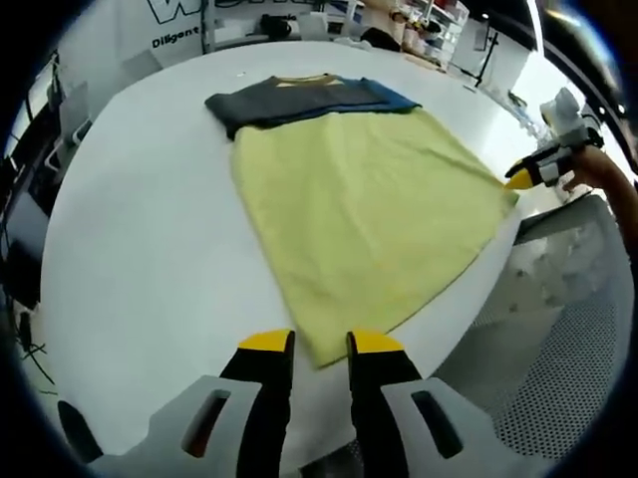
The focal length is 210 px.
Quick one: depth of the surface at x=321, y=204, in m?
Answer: Roughly 0.174 meters
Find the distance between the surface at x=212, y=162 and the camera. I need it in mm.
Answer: Roughly 188 millimeters
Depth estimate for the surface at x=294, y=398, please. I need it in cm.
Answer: Roughly 10.1 centimeters
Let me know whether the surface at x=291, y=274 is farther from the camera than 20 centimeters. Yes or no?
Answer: No
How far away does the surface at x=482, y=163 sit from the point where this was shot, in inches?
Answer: Roughly 10.4 inches
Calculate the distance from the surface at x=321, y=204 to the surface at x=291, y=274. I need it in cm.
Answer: Roughly 6.5 centimeters
